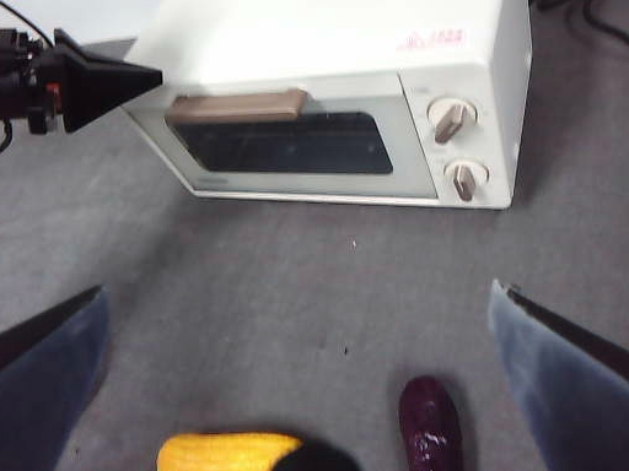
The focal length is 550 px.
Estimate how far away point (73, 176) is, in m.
0.818
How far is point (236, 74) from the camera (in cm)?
46.7
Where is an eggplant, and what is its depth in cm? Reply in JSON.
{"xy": [431, 436], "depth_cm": 39.8}
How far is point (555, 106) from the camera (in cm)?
58.8
